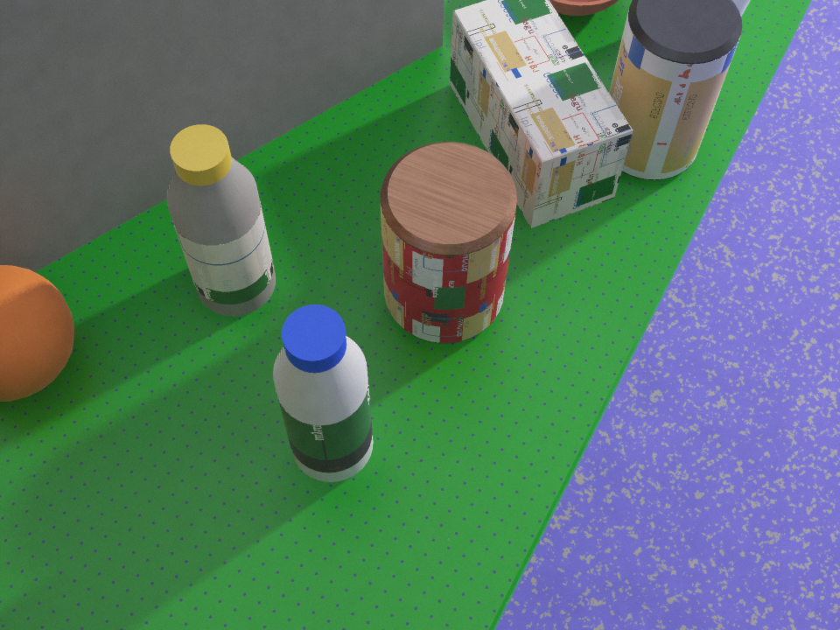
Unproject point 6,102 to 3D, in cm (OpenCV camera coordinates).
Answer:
(-21.6, -11.1, 58.5)

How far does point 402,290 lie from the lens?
64.0cm

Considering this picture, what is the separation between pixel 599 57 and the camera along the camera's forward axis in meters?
0.79

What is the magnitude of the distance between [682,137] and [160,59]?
0.32 m

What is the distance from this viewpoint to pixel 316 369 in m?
0.53

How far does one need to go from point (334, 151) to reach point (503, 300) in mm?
158

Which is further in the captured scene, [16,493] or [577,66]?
[577,66]

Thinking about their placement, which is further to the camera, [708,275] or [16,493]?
[708,275]

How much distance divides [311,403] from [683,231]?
11.74 inches

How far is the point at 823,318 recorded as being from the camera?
161.3 cm

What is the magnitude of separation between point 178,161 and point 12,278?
127 mm

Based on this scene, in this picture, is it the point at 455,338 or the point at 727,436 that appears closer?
the point at 455,338

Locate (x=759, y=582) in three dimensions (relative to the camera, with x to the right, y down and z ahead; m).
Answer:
(0.433, 0.342, 1.429)

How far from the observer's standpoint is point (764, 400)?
1.55 metres

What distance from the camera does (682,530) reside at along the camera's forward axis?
57.51 inches

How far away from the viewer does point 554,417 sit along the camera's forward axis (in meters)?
0.66

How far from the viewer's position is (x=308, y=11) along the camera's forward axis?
678 millimetres
